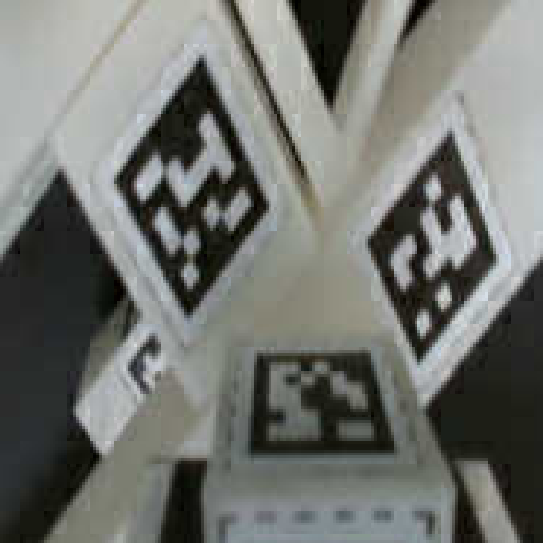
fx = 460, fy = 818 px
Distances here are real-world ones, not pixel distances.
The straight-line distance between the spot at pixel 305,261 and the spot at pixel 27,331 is 14.4 cm.
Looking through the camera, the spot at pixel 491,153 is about 9.1 cm away.
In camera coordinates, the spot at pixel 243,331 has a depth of 9.3 cm.
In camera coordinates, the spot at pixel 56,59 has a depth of 7.8 cm.
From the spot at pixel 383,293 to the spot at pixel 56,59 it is 6.5 cm.
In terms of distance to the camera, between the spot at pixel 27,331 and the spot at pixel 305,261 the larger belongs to the spot at pixel 27,331.
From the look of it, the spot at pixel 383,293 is 9.4 cm from the camera.
